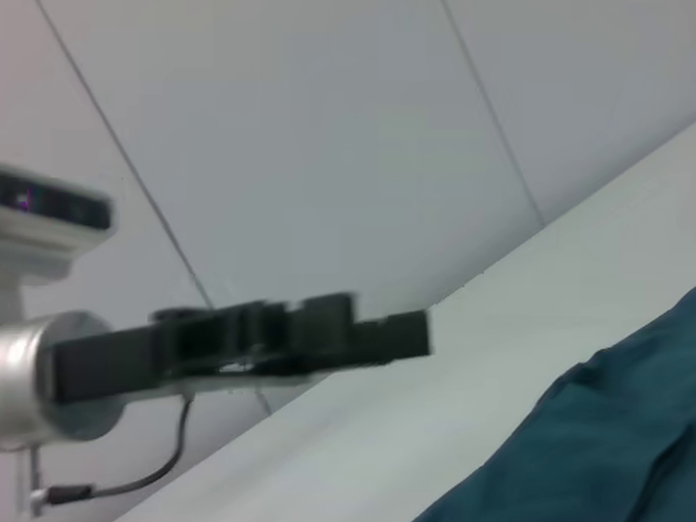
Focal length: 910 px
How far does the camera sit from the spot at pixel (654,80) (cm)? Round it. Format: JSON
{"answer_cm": 112}
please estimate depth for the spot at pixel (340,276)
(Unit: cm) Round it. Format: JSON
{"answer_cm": 95}
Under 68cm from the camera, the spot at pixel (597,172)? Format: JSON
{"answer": false}
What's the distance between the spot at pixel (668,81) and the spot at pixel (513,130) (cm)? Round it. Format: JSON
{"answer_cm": 23}
